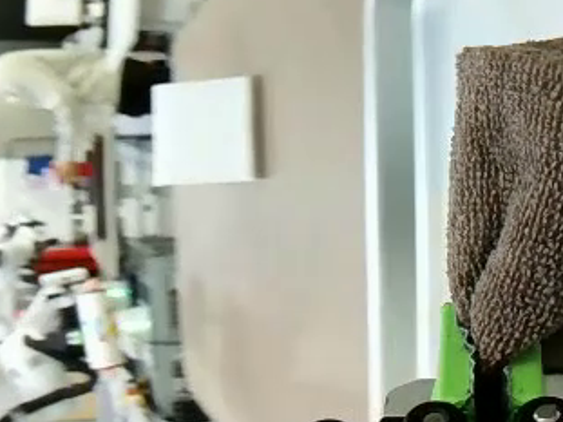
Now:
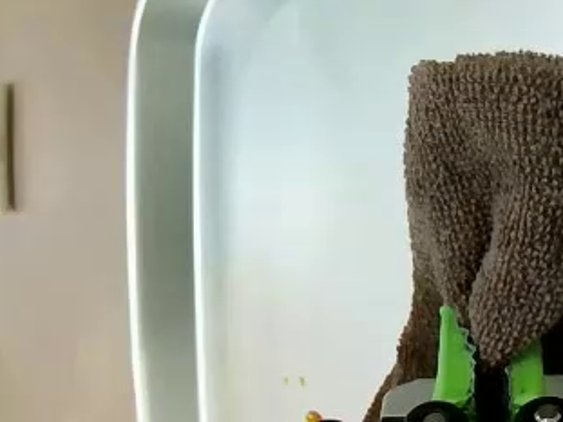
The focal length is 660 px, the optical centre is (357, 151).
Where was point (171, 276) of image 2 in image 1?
[400, 183]
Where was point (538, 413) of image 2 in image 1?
on the gripper
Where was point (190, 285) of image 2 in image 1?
[415, 190]
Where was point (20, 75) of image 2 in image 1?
[266, 68]
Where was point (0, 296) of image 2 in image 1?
[245, 258]
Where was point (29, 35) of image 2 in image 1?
[272, 33]
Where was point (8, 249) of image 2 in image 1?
[254, 214]
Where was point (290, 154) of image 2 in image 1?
hidden
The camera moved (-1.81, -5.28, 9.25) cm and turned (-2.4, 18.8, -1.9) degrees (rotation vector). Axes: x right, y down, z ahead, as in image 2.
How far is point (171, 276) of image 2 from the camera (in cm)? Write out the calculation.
Same point in image 1: (400, 183)
Lens distortion: too large to triangulate
Estimated depth ≈ 27.7 cm
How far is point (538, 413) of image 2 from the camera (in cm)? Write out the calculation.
Same point in image 1: it moves with the camera, so can't triangulate
Estimated depth ≈ 9.5 cm
